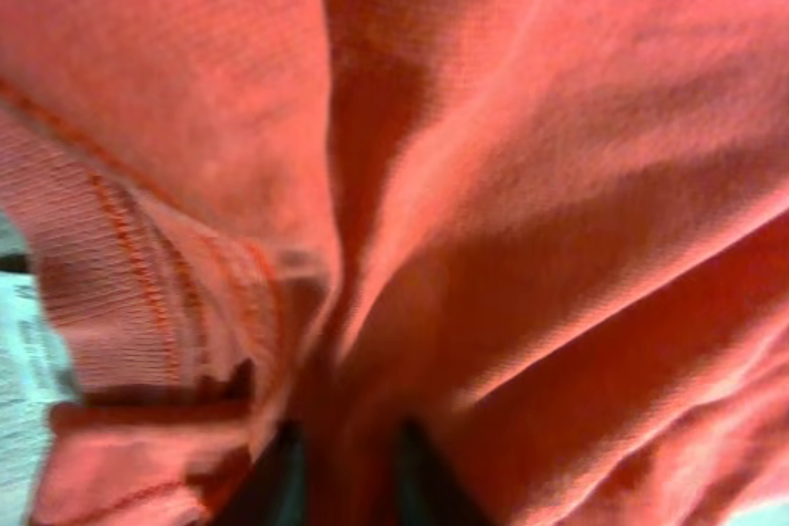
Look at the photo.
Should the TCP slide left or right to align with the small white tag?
left
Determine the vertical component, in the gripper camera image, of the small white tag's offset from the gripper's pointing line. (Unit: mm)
up 18 mm
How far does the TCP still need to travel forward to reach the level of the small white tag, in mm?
6 mm
